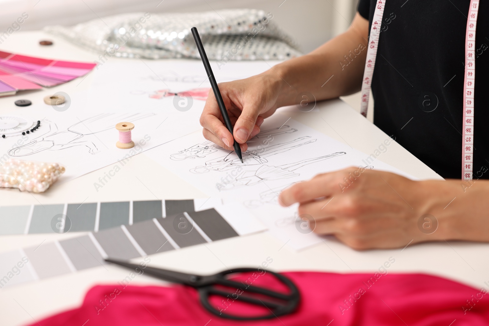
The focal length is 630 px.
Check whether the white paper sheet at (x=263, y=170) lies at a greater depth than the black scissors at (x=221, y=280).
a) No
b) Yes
b) Yes
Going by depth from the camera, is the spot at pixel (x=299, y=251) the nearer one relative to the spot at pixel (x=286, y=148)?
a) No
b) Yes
b) Yes
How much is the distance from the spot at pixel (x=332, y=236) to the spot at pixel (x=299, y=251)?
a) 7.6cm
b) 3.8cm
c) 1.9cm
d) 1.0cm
b) 3.8cm
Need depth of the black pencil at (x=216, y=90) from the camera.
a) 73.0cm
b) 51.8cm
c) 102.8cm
a) 73.0cm
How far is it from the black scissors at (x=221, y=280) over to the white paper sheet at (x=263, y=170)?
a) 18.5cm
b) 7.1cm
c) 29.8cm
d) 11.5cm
a) 18.5cm
